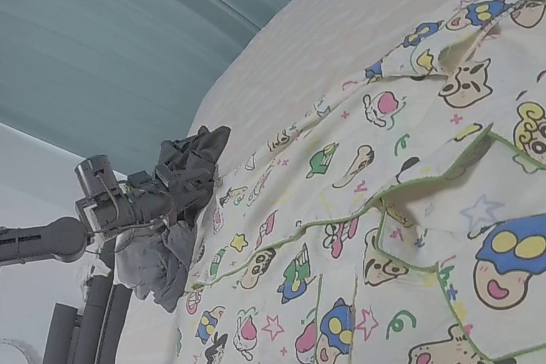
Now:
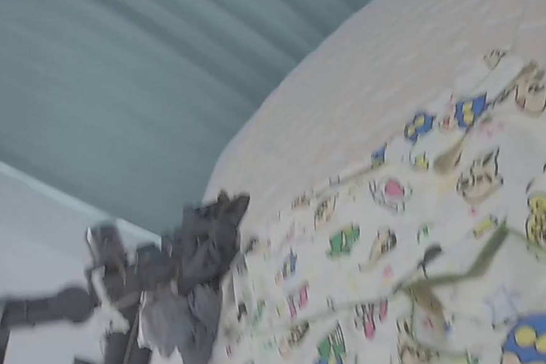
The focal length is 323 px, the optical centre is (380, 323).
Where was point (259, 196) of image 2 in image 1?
[240, 128]
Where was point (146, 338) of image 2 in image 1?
[121, 277]
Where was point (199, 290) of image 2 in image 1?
[174, 225]
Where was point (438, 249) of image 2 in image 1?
[416, 159]
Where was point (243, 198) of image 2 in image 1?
[223, 132]
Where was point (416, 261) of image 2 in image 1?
[392, 174]
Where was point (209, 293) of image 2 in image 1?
[183, 227]
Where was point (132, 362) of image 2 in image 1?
[114, 306]
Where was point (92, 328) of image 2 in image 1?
[76, 271]
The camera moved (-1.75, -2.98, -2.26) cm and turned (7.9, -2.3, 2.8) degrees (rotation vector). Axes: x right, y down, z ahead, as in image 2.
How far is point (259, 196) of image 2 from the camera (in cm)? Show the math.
Same point in image 1: (240, 128)
Lens distortion: too large to triangulate
Estimated depth: about 68.4 cm
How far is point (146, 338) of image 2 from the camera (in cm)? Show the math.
Same point in image 1: (121, 277)
Lens distortion: too large to triangulate
Estimated depth: about 73.4 cm
